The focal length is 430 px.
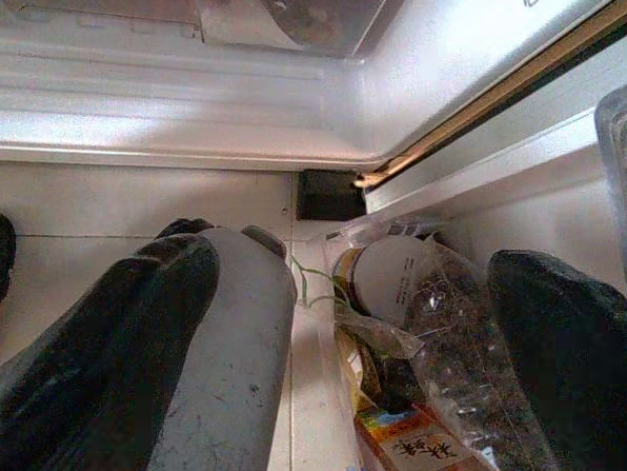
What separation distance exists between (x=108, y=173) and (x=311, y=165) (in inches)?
9.83

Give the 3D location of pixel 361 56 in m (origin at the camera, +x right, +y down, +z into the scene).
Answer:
(0.053, -0.199, 0.469)

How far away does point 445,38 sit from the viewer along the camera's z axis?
0.344 metres

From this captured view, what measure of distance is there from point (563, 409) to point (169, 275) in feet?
0.244

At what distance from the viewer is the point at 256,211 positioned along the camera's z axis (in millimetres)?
548

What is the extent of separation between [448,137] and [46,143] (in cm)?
38.6

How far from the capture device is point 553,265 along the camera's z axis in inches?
3.31

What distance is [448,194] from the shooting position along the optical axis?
0.976 feet

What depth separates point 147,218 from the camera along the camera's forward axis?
0.534m

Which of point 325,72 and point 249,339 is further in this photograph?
point 325,72

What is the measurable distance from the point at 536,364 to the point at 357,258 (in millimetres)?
284

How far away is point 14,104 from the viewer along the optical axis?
0.415 metres

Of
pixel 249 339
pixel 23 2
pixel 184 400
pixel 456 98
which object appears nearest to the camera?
pixel 184 400

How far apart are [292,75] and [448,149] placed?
198 mm

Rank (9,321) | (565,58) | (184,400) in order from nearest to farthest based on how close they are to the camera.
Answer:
1. (184,400)
2. (565,58)
3. (9,321)

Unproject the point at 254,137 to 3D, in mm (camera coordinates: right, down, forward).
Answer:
(-65, -107, 465)

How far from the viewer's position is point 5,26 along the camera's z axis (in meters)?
0.404

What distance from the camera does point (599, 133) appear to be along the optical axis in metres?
0.117

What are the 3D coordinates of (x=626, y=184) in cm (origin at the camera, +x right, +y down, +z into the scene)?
(8.0, -1.3, 10.7)

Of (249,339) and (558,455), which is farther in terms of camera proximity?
(249,339)

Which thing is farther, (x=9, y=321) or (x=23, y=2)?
(x=9, y=321)

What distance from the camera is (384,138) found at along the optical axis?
18.78 inches

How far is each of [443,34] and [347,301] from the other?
0.774 ft
